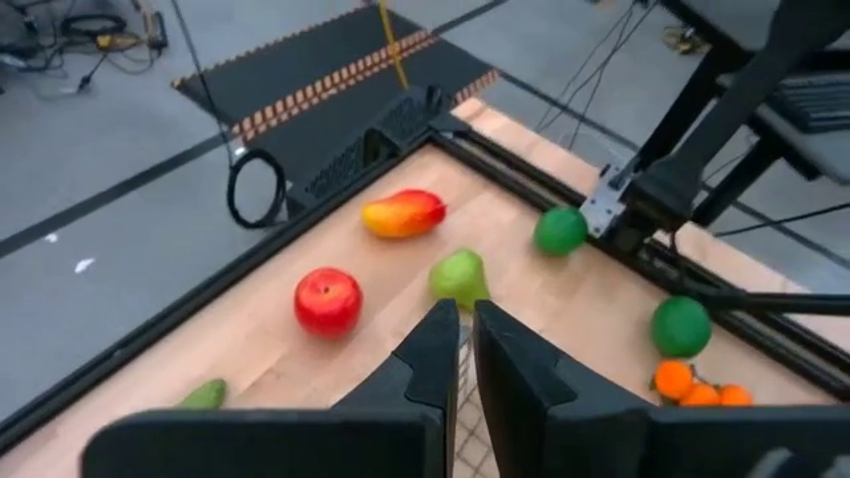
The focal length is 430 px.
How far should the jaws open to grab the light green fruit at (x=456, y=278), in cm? About 7.0 centimeters
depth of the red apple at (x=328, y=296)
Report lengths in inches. About 18.5 inches
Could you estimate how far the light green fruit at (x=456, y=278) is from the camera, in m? About 0.528 meters
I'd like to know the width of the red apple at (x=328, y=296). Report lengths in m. About 0.074 meters
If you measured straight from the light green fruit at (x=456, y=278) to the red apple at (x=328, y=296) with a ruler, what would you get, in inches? About 6.1 inches
